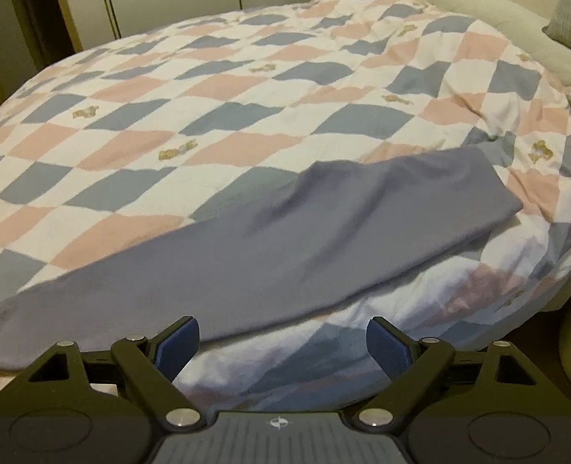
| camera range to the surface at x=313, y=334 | 34 cm |
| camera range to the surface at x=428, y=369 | 7 cm |
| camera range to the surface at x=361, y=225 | 41 cm |
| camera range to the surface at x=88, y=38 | 164 cm |
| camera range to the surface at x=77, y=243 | 43 cm |
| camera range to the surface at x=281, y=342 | 33 cm |
